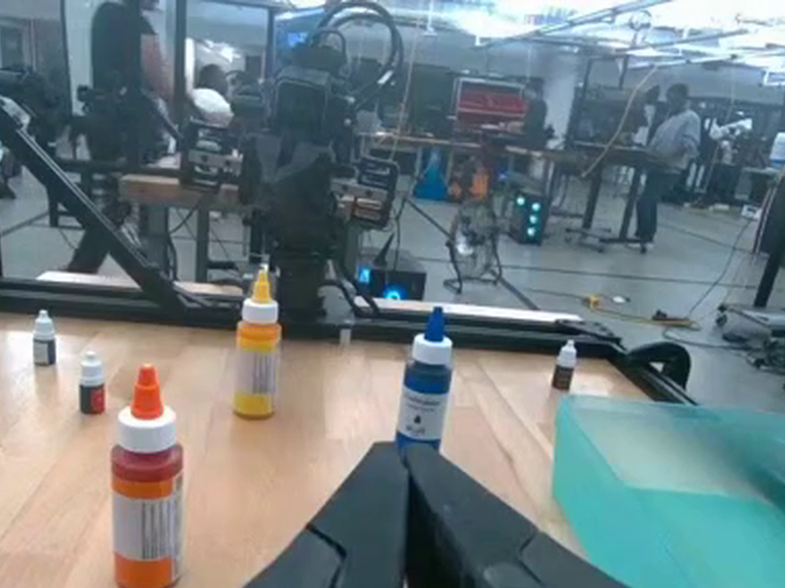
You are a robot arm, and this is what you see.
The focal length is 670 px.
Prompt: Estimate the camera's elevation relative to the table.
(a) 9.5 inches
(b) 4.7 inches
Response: a

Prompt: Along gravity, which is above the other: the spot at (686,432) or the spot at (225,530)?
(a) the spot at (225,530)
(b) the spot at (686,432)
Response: b

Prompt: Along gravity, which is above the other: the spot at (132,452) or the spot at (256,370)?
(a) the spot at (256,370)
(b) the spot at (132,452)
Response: b

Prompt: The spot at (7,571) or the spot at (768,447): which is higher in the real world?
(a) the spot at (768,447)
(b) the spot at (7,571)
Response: a

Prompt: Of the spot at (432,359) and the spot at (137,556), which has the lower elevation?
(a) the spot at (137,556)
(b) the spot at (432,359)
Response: a

